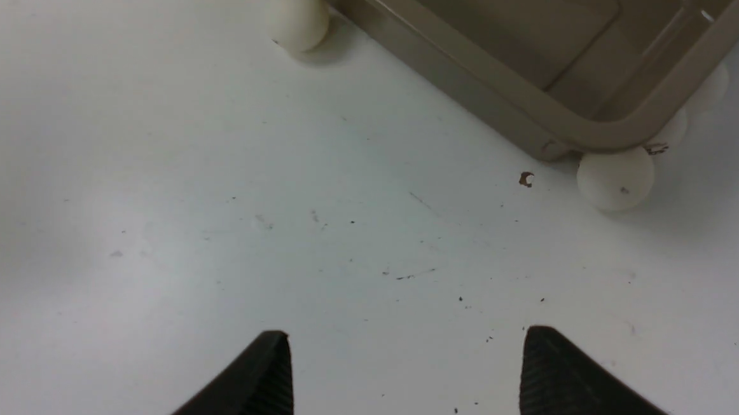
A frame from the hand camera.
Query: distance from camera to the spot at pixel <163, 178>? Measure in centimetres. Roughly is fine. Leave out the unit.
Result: 36
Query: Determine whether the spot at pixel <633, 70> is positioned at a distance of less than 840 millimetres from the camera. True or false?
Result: true
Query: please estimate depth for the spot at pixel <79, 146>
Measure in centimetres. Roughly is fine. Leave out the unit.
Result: 37
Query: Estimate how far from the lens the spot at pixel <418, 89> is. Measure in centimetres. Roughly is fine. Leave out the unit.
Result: 38
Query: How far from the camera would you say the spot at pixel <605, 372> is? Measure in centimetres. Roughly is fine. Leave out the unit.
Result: 9
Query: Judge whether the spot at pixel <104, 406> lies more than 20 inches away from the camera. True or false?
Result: false
